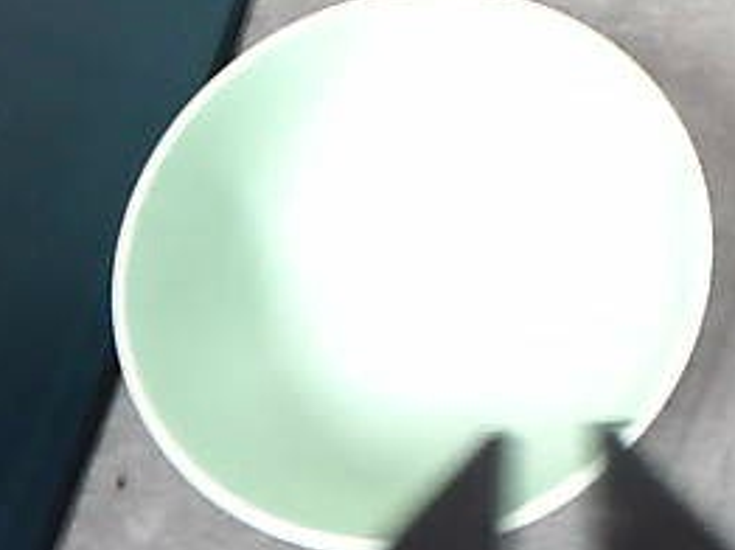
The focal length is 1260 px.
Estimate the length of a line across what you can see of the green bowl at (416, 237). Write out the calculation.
Real size ≈ 13.6 cm
Edge pixels: (116, 325), (708, 208)
Size in pixels = sqrt((708 - 116)^2 + (325 - 208)^2) = 603 px
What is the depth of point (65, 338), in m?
0.341
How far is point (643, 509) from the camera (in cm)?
10.5
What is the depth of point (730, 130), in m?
0.351
